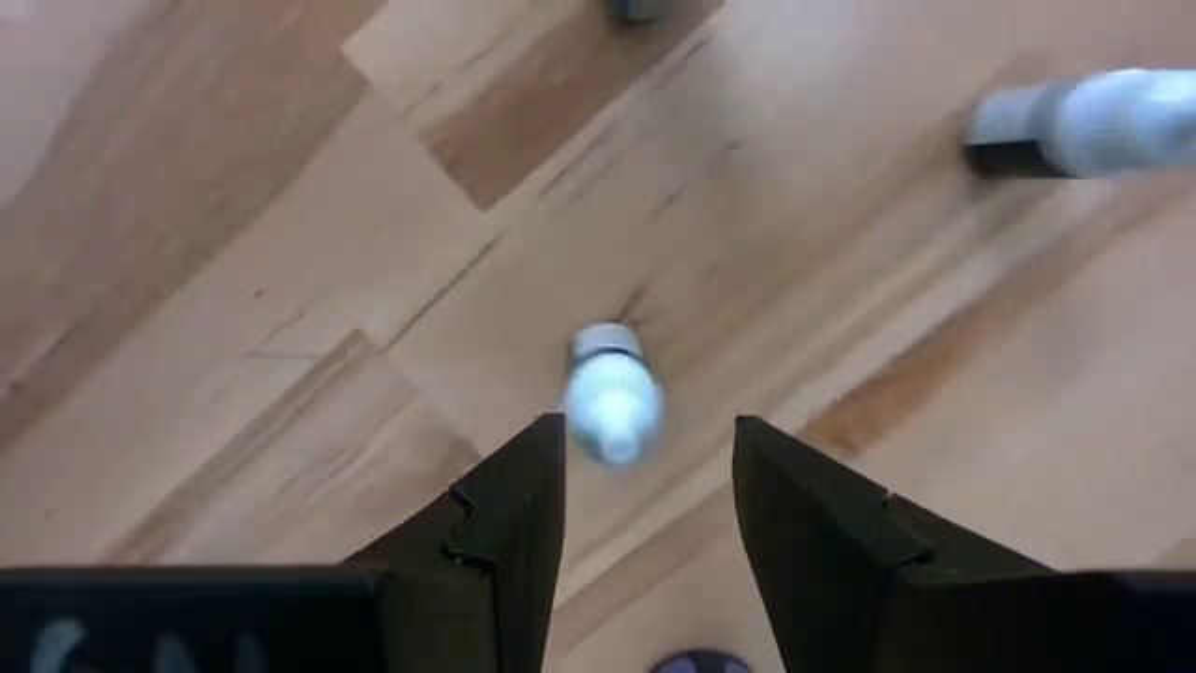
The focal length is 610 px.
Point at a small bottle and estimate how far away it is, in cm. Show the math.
Location: (1103, 124)
Opposite edges: (1080, 79), (1080, 176)
Apparent span = 176 − 79 = 97 px
Physical span ≈ 1.6 cm
Distance from the camera = focal length × physical span / apparent span = 610 × 1.6 / 97 = 10.1 cm
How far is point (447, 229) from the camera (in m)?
0.129
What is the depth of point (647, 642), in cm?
16.0
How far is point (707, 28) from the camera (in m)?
0.122
